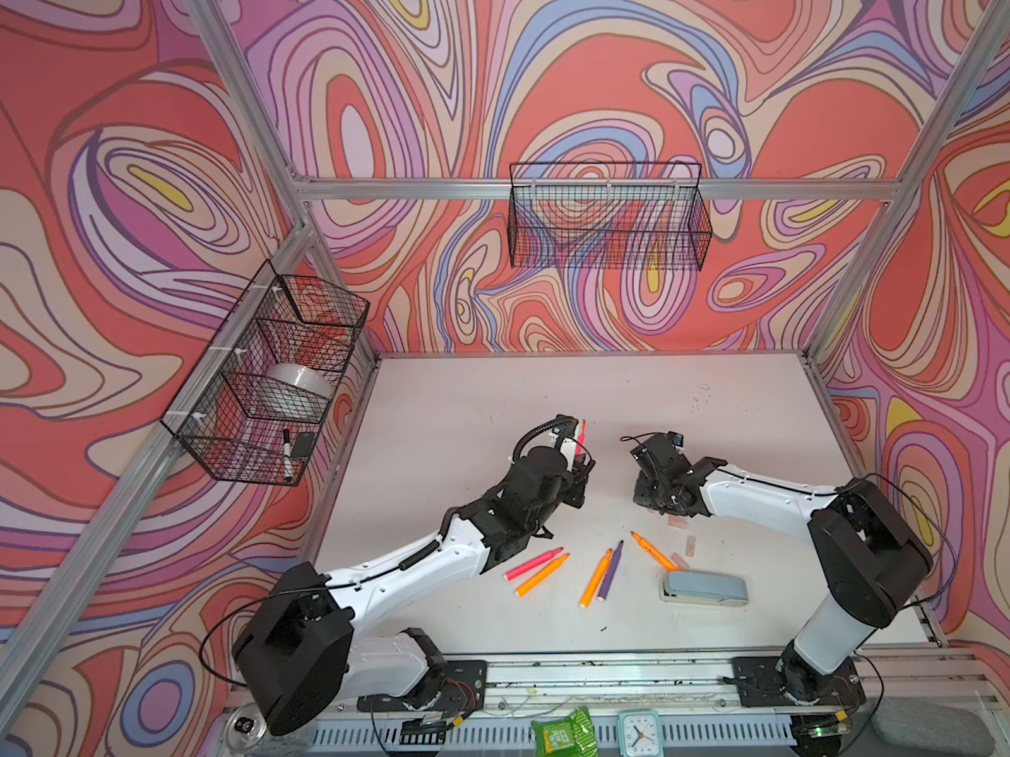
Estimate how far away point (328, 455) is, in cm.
106.4
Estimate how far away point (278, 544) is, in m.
0.871
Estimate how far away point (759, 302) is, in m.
1.182
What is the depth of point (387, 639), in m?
0.598
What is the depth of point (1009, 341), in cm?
71.2
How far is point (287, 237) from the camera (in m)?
0.913
